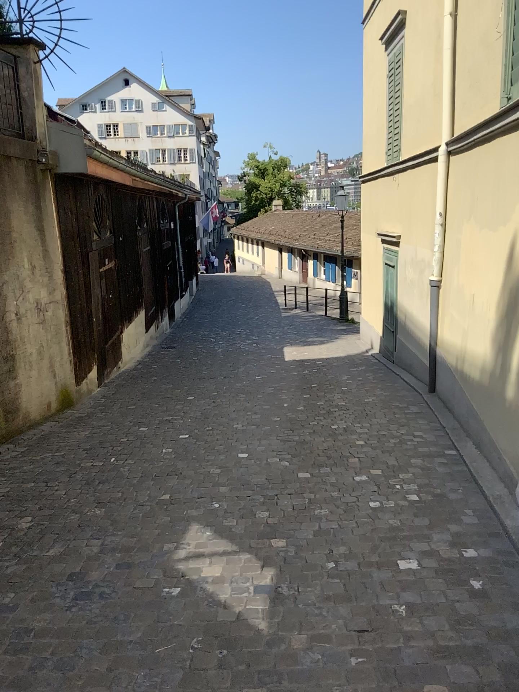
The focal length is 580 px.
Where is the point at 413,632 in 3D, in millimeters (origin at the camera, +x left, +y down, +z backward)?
(-624, 1176, -2350)

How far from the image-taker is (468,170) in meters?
4.88

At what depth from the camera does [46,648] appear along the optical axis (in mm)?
2393

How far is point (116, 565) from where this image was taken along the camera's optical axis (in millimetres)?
3074

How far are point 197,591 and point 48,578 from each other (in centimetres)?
83

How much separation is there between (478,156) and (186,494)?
3.44m

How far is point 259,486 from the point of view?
13.6ft

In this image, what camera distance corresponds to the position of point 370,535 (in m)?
3.25

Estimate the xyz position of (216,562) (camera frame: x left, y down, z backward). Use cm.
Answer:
(23, 115, -303)

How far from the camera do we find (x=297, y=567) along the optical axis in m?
2.93

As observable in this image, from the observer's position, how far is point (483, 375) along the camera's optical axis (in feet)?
14.7

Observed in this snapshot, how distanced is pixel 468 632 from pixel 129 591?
1.54 metres

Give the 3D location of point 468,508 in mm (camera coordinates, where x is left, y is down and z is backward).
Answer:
(-1270, 1007, -3537)

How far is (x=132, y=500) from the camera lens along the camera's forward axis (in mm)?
4031

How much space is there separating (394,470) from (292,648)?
222cm

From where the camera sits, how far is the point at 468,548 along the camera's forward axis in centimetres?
303
